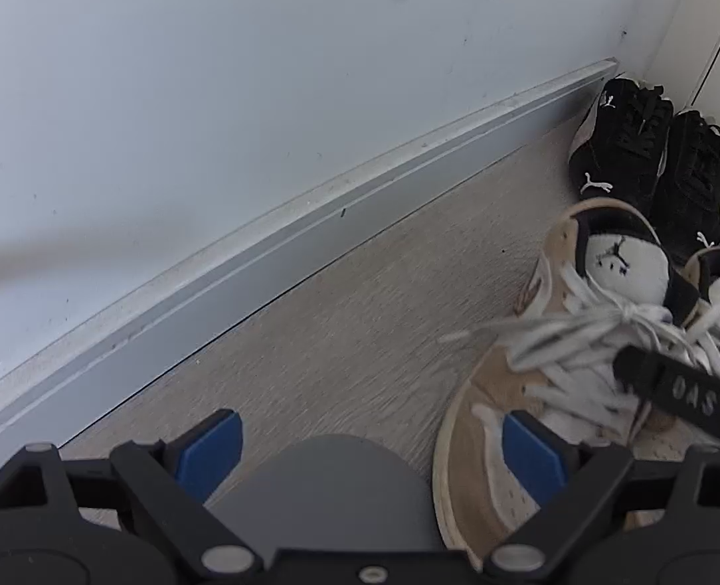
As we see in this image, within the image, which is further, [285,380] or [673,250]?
[673,250]

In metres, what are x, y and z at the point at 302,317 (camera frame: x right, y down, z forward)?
(-0.034, 0.015, 0.294)

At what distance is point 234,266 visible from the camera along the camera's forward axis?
0.805 ft

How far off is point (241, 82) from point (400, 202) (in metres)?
0.169

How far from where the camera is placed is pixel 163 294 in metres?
0.220

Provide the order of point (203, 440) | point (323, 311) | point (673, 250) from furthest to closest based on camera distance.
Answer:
1. point (673, 250)
2. point (323, 311)
3. point (203, 440)

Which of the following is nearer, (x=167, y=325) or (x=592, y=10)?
(x=167, y=325)

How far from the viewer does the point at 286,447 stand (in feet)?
0.795

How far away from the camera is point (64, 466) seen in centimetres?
8.3

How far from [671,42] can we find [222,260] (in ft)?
1.859

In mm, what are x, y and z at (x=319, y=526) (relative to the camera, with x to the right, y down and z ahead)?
(-19, 109, 212)

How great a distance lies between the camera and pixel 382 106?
0.267 m

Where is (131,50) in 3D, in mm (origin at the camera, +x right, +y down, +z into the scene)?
(-76, -80, 138)

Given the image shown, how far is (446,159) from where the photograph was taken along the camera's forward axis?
34.3 cm

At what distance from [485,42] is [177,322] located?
0.258m

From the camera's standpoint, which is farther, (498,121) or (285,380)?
(498,121)

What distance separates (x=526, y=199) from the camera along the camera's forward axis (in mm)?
391

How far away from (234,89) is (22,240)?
0.102m

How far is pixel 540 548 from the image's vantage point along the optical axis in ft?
0.197

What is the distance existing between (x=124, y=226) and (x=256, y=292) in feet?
0.331

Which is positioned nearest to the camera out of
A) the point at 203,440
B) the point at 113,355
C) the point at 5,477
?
the point at 5,477

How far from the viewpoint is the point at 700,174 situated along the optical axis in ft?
1.269

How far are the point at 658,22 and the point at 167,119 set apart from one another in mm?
574
